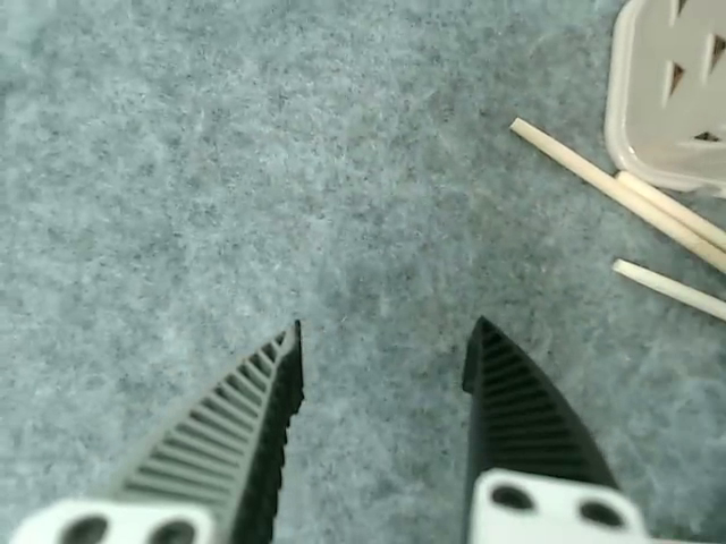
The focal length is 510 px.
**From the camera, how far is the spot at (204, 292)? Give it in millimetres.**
143 mm

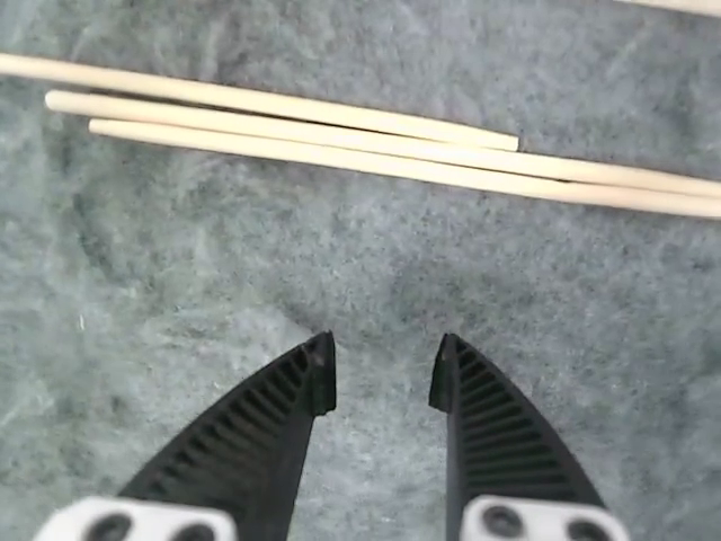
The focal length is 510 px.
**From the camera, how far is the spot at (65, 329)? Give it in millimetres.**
162 mm

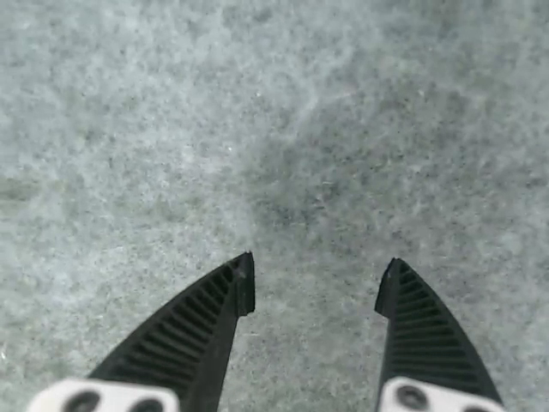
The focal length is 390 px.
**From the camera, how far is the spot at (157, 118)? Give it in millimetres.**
129 mm

